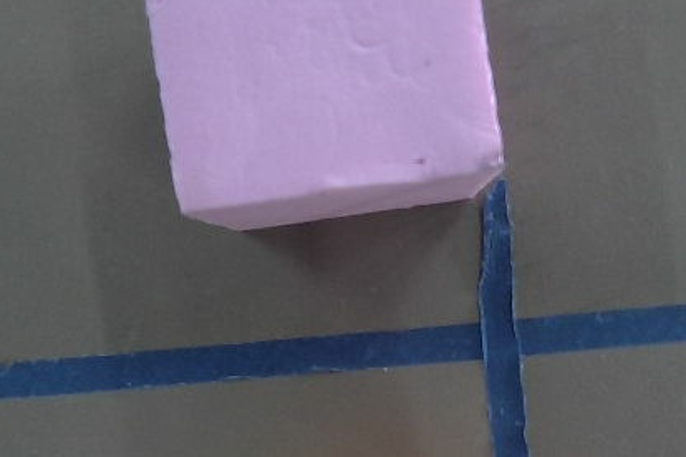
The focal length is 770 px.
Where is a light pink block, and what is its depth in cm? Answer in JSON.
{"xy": [317, 30], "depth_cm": 14.4}
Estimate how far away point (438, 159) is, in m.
0.14
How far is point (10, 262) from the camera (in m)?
0.21
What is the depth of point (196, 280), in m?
0.20
